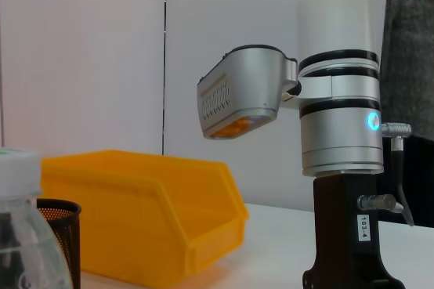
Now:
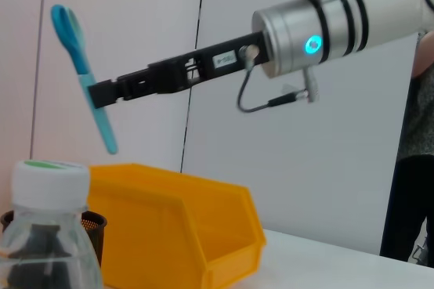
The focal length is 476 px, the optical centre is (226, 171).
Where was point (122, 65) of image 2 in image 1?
[89, 50]
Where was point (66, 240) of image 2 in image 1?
[22, 228]
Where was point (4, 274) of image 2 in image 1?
out of view
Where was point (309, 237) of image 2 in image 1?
[295, 208]
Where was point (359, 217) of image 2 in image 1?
hidden
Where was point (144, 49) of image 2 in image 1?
[111, 32]
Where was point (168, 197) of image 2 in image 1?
[142, 179]
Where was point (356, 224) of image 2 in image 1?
hidden
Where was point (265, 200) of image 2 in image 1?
[248, 175]
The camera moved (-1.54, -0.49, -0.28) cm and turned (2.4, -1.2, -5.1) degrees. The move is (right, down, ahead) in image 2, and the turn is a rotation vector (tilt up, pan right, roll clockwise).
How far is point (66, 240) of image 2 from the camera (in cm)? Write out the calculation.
Same point in image 1: (22, 228)
Lens distortion: small
With the camera's turn undone = (22, 228) rotated by (-2.4, 1.2, 5.1) degrees = (28, 230)
Shift in x = 28 - 66 = -38 px
Pixels from centre = 28 - 226 = -198 px
Depth = (focal length * move right - pixels from centre * move ahead) / shift = (476 * (-1.54) - (-198) * (-0.28)) / (-38) = (-733.04 - 55.44) / (-38) = -788.48 / (-38) = 20.7 cm
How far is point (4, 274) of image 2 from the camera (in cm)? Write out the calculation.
Same point in image 1: out of view, so can't triangulate
Depth ~ 20.4 cm
